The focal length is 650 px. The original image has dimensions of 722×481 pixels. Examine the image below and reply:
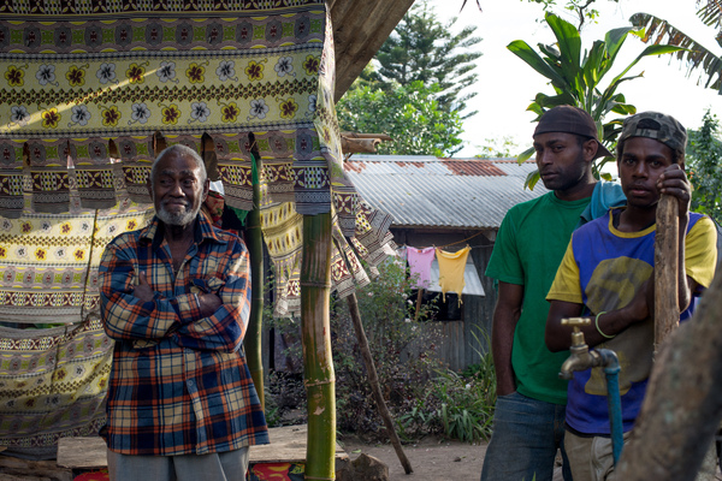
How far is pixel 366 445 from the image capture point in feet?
27.5

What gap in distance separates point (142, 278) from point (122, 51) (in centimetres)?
147

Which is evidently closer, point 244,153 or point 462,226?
point 244,153

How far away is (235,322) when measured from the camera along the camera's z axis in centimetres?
267

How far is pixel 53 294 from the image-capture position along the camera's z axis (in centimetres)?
527

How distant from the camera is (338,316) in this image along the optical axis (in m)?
9.31

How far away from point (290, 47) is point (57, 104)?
51.4 inches

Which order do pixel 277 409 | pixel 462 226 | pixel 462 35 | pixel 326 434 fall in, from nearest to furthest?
pixel 326 434
pixel 277 409
pixel 462 226
pixel 462 35

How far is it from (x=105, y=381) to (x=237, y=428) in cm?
344

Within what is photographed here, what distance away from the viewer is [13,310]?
5.24m

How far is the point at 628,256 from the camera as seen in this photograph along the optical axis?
85.7 inches

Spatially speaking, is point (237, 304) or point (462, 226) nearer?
point (237, 304)

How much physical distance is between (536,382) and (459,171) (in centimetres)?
1303

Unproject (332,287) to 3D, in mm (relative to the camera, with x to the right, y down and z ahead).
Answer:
(-217, 365, 5008)

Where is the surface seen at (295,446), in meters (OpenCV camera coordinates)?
(-0.41, 1.29, 4.09)

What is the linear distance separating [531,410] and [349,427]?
644 centimetres

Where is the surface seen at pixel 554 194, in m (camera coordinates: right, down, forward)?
(0.81, -0.19, 2.74)

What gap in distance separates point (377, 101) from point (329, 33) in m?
18.7

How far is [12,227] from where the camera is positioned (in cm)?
520

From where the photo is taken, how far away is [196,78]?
11.3 feet

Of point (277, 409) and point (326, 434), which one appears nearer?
point (326, 434)

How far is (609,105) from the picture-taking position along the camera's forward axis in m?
6.62

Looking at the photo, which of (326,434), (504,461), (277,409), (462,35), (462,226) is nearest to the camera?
(504,461)
